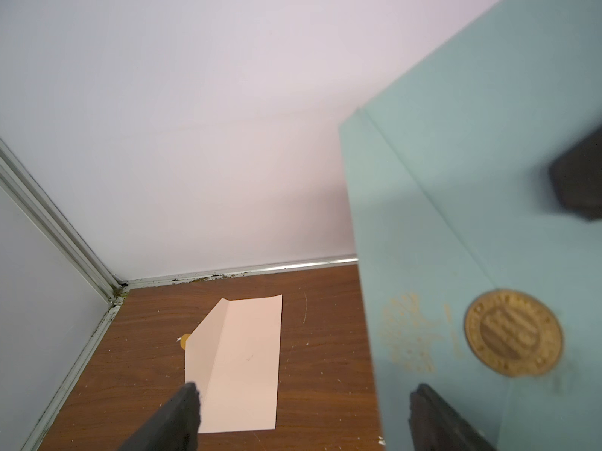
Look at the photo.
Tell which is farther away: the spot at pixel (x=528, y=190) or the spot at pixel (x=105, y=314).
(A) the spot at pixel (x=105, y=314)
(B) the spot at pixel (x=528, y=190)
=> A
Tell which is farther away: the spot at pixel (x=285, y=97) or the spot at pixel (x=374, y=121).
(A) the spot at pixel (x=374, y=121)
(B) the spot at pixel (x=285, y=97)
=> B
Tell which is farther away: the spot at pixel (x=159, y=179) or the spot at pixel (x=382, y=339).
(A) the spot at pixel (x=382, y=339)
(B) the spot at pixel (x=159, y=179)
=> B
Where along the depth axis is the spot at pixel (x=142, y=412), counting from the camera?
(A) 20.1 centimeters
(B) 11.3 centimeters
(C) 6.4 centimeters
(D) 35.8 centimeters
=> D
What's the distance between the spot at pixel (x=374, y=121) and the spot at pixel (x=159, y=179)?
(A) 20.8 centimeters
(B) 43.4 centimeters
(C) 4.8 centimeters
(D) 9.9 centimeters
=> B
